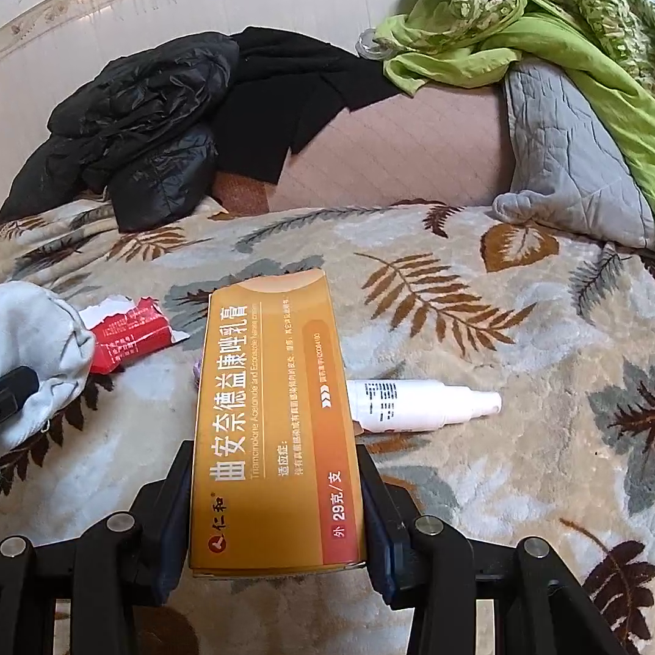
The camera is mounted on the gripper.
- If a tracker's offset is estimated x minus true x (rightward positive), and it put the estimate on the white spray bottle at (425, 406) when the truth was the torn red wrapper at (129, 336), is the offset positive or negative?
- Positive
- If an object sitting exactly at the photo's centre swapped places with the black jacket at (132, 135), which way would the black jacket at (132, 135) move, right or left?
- Right
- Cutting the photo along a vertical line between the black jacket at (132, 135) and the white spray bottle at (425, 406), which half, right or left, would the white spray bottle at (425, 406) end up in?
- Right
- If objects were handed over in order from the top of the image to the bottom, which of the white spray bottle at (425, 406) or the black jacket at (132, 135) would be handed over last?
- The white spray bottle
